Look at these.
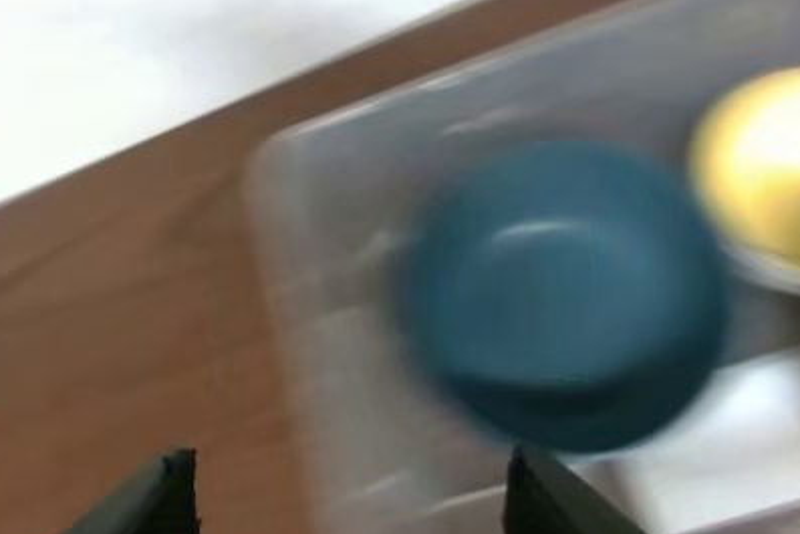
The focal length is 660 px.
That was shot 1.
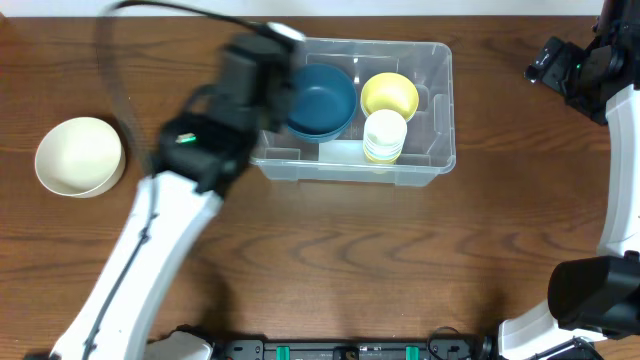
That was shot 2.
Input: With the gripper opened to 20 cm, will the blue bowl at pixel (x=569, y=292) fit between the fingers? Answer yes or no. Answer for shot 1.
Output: yes
